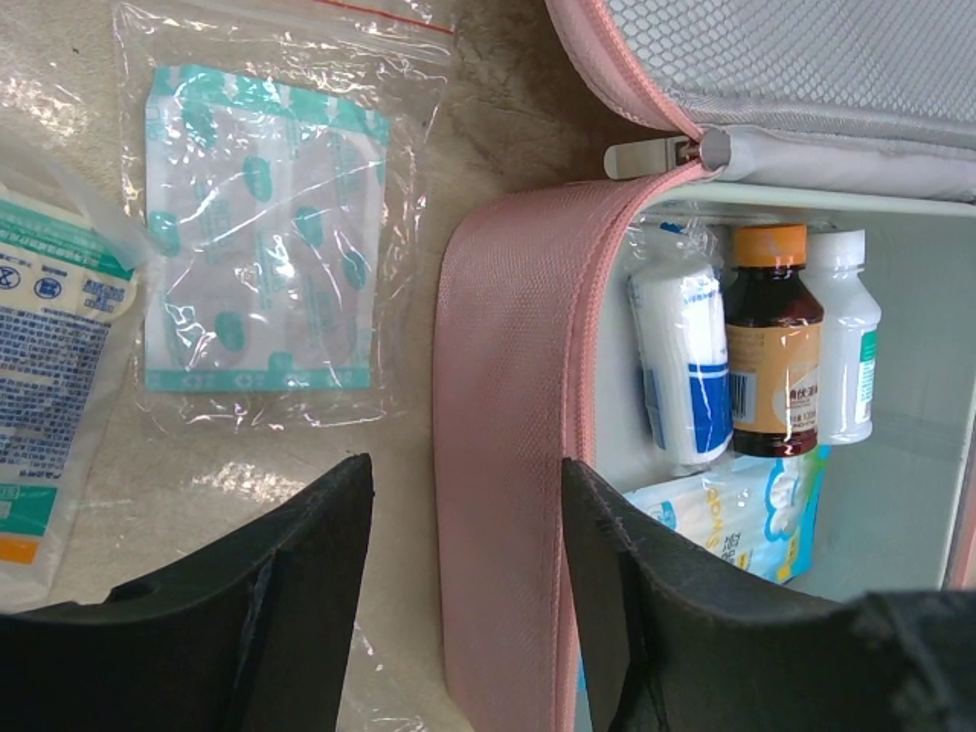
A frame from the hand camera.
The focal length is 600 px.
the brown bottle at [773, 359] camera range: 0.25m
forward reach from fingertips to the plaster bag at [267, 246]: 0.06m
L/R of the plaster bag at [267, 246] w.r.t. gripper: left
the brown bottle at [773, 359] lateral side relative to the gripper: right
